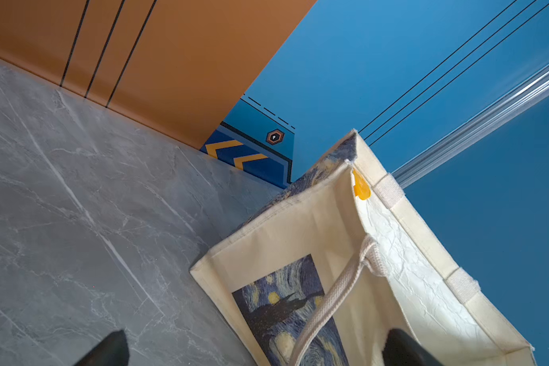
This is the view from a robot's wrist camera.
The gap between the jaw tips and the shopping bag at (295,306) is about 23.1 centimetres.
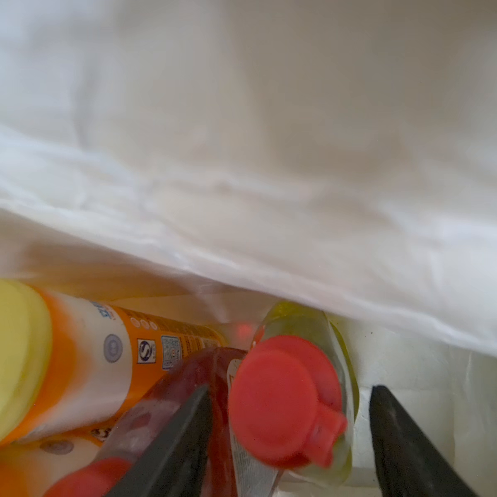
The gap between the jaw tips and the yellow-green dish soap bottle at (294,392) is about 3.4 centimetres.
